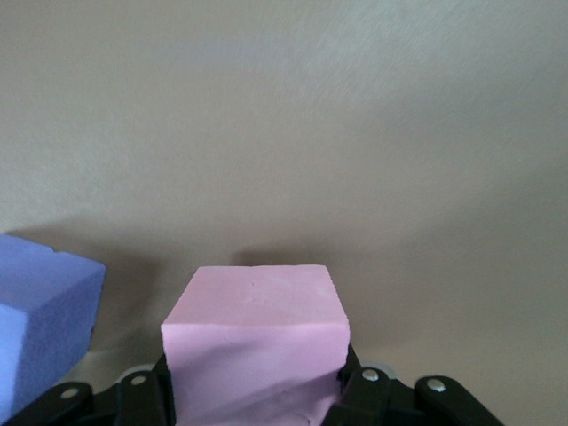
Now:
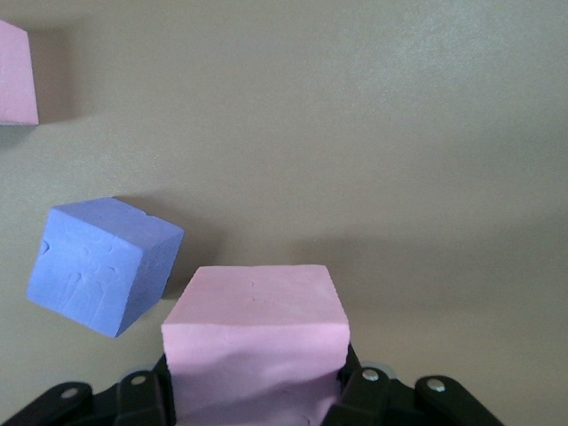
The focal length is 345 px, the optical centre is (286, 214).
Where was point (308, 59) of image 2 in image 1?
[238, 34]
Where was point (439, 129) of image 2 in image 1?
[410, 110]
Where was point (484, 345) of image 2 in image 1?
[483, 362]
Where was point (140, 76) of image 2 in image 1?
[18, 71]
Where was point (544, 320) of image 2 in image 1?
[548, 326]
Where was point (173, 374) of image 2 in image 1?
on the gripper
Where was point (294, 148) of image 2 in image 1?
[232, 150]
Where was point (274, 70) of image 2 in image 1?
[196, 51]
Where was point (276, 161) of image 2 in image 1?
[212, 169]
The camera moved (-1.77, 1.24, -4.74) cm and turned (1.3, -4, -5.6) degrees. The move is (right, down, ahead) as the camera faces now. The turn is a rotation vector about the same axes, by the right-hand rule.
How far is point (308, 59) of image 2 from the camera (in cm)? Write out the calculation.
Same point in image 1: (238, 34)
Lens distortion: small
Corrected for the turn = (238, 34) rotated by (-1.3, 4, 5.6) degrees = (280, 42)
Disparity in x = 280 - 308 = -28 px
Pixels from centre = 280 - 286 = -6 px
Depth = (focal length × move right - pixels from centre × move ahead) / disparity = (345 × (-1.77) - (-6) × (-4.74)) / (-28) = (-610.65 - 28.44) / (-28) = -639.09 / (-28) = 22.8 cm
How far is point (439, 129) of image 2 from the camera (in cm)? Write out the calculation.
Same point in image 1: (410, 110)
Lens distortion: small
Corrected for the turn = (410, 110) rotated by (-1.3, 4, 5.6) degrees = (447, 130)
Disparity in x = 447 - 439 = 8 px, too small to triangulate
Estimated depth ≈ 22.1 cm
